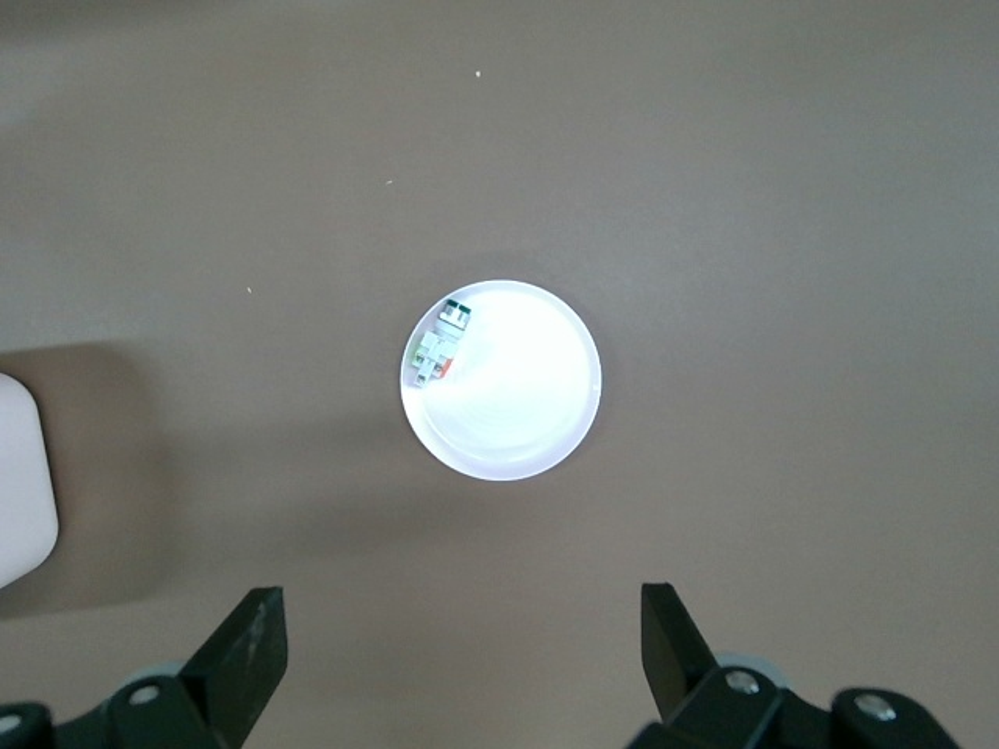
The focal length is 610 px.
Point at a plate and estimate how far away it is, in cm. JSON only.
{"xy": [515, 401], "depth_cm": 57.0}
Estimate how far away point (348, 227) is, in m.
0.566
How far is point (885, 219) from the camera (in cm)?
55.6
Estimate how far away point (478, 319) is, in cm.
56.5
